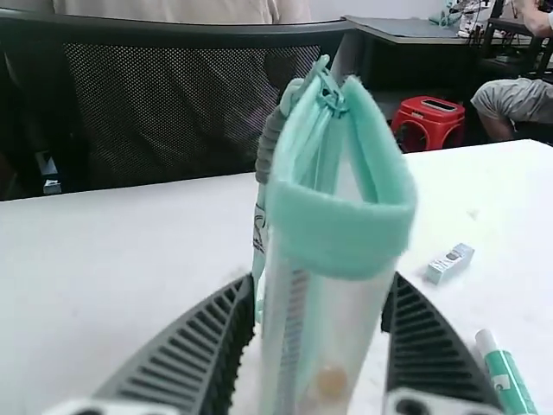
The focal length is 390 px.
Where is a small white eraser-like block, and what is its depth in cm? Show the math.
Pixel: (449, 262)
Edges: (427, 280), (471, 247)
Size in the image = √((471 − 427)² + (280 − 247)²) = 55 px
Real size ≈ 4.5 cm
Depth = focal length × real size ÷ size in the image = 390 × 4.5 ÷ 55 = 31.9 cm
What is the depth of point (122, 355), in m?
0.239
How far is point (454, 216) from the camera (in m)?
0.369
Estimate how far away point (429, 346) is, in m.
0.095
